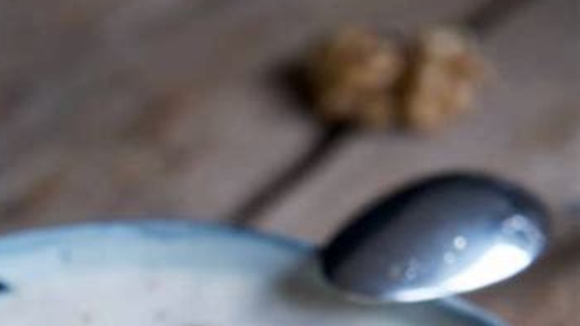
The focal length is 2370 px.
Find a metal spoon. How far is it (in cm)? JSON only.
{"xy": [438, 239], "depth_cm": 37.0}
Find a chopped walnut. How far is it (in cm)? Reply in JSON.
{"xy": [396, 78], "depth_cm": 46.6}
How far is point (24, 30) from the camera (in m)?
0.492
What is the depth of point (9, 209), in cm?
44.4
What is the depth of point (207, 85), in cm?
47.6
